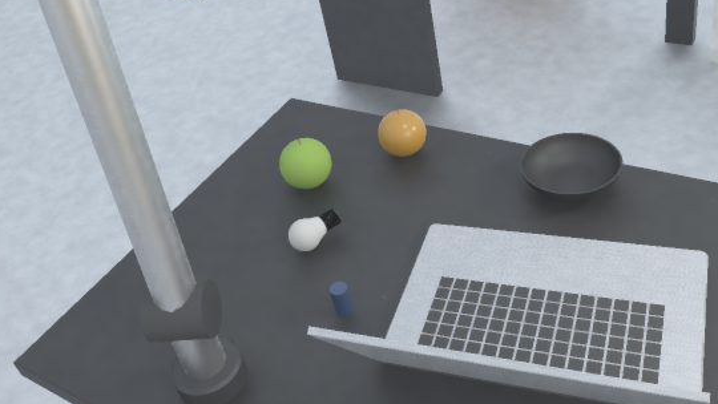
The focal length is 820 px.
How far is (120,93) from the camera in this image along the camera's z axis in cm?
76.5

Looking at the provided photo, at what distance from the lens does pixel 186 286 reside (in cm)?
88.9

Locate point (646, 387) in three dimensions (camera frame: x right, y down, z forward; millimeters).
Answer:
(230, 148, 674)

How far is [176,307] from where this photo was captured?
2.925 ft

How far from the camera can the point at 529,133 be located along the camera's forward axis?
2.81 m

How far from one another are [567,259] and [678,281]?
0.13 meters

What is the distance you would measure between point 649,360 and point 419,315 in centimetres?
26.3

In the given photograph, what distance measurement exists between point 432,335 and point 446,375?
52mm

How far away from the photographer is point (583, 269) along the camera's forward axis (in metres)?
1.02

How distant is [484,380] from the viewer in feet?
3.06

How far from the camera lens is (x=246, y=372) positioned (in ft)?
3.27

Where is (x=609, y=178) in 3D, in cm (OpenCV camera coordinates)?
(34.3, -3.2, 113.3)

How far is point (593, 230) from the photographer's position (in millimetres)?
1084

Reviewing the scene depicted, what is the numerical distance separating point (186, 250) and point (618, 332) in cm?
61.0

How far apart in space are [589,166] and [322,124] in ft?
1.49

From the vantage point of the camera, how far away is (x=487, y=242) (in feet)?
3.56

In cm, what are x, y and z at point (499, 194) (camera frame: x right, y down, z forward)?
(19.9, -1.1, 117.0)
